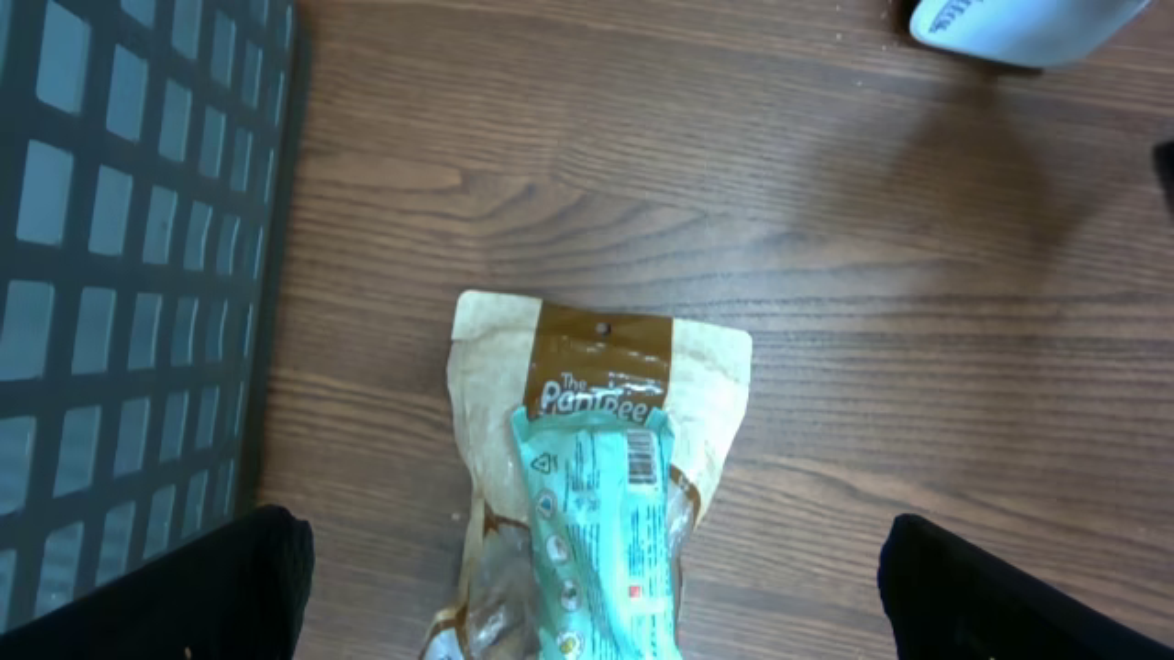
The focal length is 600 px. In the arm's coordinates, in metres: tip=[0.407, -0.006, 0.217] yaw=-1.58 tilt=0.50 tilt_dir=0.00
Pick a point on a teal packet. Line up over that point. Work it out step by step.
Teal packet: pixel (593, 455)
Going straight down, the gripper lands at: (589, 420)
Offset right in the picture: about 0.001 m
Offset up in the picture: about -0.015 m
Picture right, in the arm's axes = (cos(yaw), sin(yaw)) = (cos(-1.58), sin(-1.58)) = (-0.009, -1.000)
Picture up, in the arm's axes = (-sin(yaw), cos(yaw)) = (1.000, -0.009)
Move = offset right * picture right + offset up * picture up = 0.001 * (-0.009, -1.000) + (-0.015) * (1.000, -0.009) = (-0.015, -0.001) m
Target = tip + move = (0.407, -0.006) + (-0.015, -0.001) = (0.392, -0.007) m
Length of the move = sqrt((-0.015)^2 + (-0.001)^2) = 0.015 m
Lined up before moving (within 0.02 m)? 0.015 < 0.02, so yes
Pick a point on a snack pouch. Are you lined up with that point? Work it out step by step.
Snack pouch: pixel (609, 376)
Going straight down, the gripper lands at: (589, 420)
Offset right in the picture: about 0.010 m
Offset up in the picture: about 0.020 m
Picture right, in the arm's axes = (cos(yaw), sin(yaw)) = (cos(-1.58), sin(-1.58)) = (-0.009, -1.000)
Picture up, in the arm's axes = (-sin(yaw), cos(yaw)) = (1.000, -0.009)
Move = offset right * picture right + offset up * picture up = 0.010 * (-0.009, -1.000) + 0.020 * (1.000, -0.009) = (0.020, -0.010) m
Target = tip + move = (0.407, -0.006) + (0.020, -0.010) = (0.427, -0.016) m
Length of the move = sqrt(0.020^2 + (-0.010)^2) = 0.022 m
Lined up (within 0.02 m)? 0.022 >= 0.02, so no
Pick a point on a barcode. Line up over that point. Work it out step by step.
Barcode: pixel (642, 439)
Going straight down, the gripper lands at: (589, 420)
Offset right in the picture: about 0.024 m
Offset up in the picture: about -0.009 m
Picture right, in the arm's axes = (cos(yaw), sin(yaw)) = (cos(-1.58), sin(-1.58)) = (-0.009, -1.000)
Picture up, in the arm's axes = (-sin(yaw), cos(yaw)) = (1.000, -0.009)
Move = offset right * picture right + offset up * picture up = 0.024 * (-0.009, -1.000) + (-0.009) * (1.000, -0.009) = (-0.009, -0.024) m
Target = tip + move = (0.407, -0.006) + (-0.009, -0.024) = (0.398, -0.030) m
Length of the move = sqrt((-0.009)^2 + (-0.024)^2) = 0.026 m
Lined up before moving (within 0.02 m)? 0.026 >= 0.02, so no
